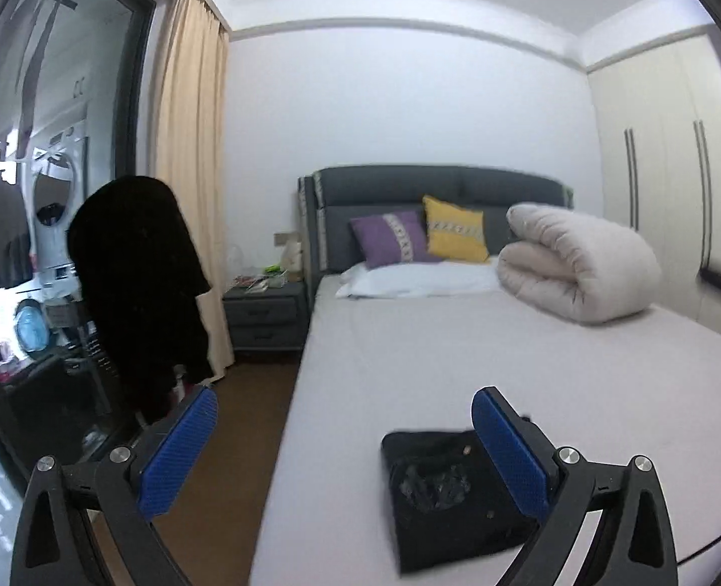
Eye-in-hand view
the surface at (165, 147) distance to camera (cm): 114
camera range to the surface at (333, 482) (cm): 43
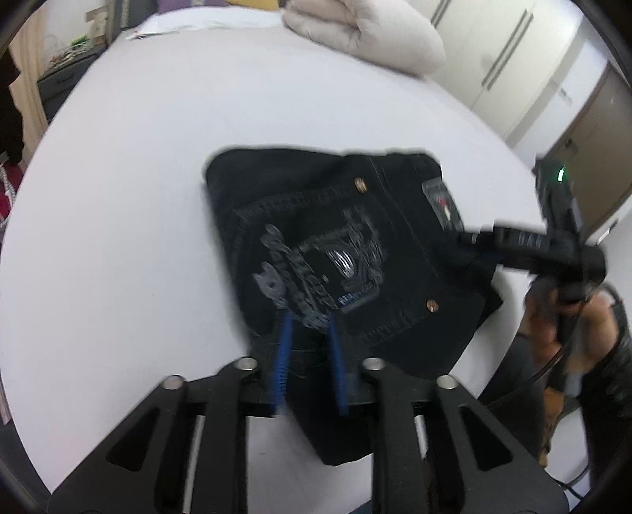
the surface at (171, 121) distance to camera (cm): 34
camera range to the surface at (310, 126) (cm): 41
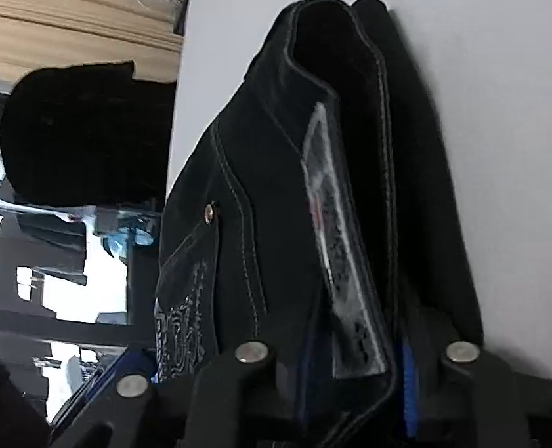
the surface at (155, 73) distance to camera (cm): 187
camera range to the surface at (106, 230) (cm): 195
